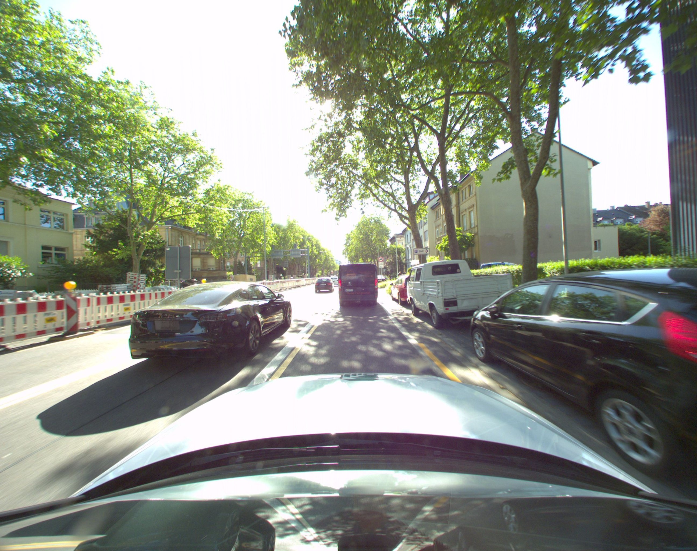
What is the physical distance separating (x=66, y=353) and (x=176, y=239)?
4797 cm

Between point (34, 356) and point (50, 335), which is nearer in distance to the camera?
point (34, 356)

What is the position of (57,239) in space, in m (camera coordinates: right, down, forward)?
(-29.26, -3.35, 25.81)

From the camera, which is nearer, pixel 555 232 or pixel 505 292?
pixel 505 292

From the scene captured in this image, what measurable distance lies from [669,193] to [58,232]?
44340 mm

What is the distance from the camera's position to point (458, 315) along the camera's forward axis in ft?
21.4

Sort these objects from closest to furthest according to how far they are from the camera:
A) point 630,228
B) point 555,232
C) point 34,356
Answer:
1. point 34,356
2. point 555,232
3. point 630,228

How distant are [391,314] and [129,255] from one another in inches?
1100

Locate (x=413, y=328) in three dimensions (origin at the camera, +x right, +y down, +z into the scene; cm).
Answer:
(174, 153, 749)

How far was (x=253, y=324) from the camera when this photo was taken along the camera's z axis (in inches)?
203

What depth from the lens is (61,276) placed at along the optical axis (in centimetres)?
2602

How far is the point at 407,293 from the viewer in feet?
34.3

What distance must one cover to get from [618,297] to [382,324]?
617 centimetres

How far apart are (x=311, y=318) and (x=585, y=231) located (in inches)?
1307

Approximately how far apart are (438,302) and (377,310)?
540cm

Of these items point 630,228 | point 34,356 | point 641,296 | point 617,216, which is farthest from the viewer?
point 617,216

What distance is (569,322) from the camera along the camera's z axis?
99.3 inches

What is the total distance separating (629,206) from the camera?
61.2 m

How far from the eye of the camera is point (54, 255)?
25688mm

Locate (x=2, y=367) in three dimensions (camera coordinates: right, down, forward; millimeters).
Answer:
(-6210, 1629, 4617)

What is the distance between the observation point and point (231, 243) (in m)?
41.9

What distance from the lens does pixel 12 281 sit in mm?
19221

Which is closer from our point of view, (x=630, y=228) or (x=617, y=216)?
(x=630, y=228)
